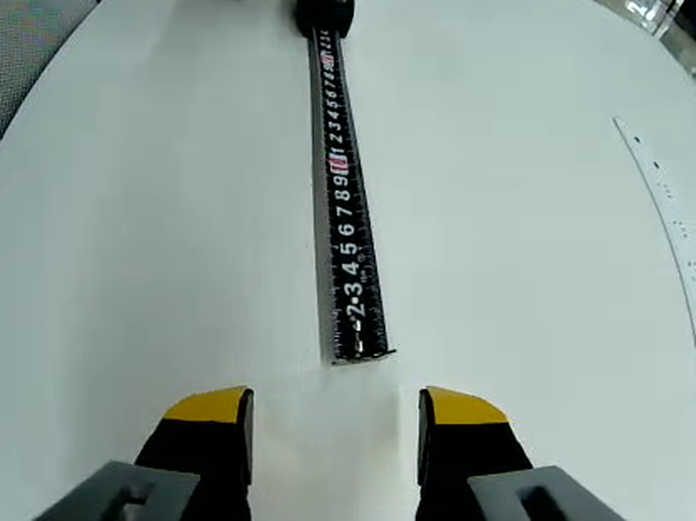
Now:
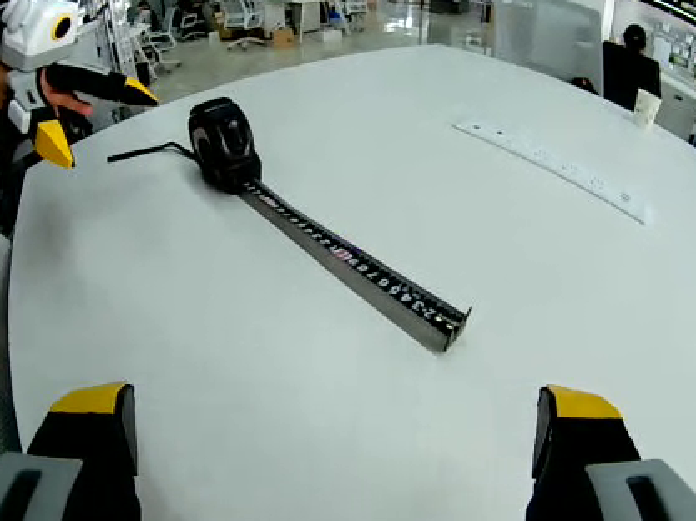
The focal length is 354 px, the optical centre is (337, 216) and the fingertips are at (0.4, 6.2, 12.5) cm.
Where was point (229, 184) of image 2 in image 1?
[304, 23]
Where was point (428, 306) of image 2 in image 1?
[362, 299]
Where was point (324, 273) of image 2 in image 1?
[308, 172]
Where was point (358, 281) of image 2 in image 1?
[322, 208]
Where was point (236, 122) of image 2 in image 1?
out of view
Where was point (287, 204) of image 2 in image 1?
[343, 74]
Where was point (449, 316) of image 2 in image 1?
[370, 332]
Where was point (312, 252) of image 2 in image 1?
[315, 140]
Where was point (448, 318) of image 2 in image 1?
[364, 335]
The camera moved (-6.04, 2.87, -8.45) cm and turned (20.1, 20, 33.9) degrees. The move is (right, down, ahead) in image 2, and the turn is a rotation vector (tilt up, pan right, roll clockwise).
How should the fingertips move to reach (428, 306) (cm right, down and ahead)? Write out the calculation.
Match in image 1: (362, 299)
Lens distortion: small
Without the rotation = (362, 299) rotated by (-20.1, -20, -33.9) degrees = (328, 447)
Shift in y = 447 − 306 = 141 px
Pixels from centre = 447 − 216 = 231 px
Depth = (focal length × move down − pixels from centre × move ahead) ÷ shift = (354 × 2.87 − 231 × (-8.45)) ÷ 141 = (1015.98 − (-1951.95)) ÷ 141 = 2967.93 ÷ 141 = 21.0 cm
Right of the camera ≈ 5.7 cm
Down from the camera ≈ 5.6 cm
Offset = (right, down, depth) − fingertips = (5.7, 5.6, 21.0) − (0.4, 6.2, 12.5) = (5.3, -0.6, 8.5) cm
Would closing now pinch that exact spot? no
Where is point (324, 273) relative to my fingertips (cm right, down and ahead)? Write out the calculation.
Match in image 1: (308, 172)
Lens distortion: small
Without the rotation = (308, 172) rotated by (-20.1, -20, -33.9) degrees = (194, 361)
Shift in x = 194 − 324 = -130 px
Pixels from centre = 194 − 337 = -143 px
Depth = (focal length × move right − pixels from centre × move ahead) ÷ shift = (354 × (-6.04) − (-143) × (-8.45)) ÷ (-130) = (-2138.16 − 1208.35) ÷ (-130) = -3346.51 ÷ (-130) = 25.7 cm
Right of the camera = (x − centre x) × depth ÷ focal length = (324 − 337) × 25.7 ÷ 354 = -0.9 cm
Down from the camera = (y − centre y) × depth ÷ focal length = (273 − 216) × 25.7 ÷ 354 = 4.1 cm
Offset = (right, down, depth) − fingertips = (-0.9, 4.1, 25.7) − (0.4, 6.2, 12.5) = (-1.3, -2.1, 13.2) cm
Would closing now pinch that exact spot? no
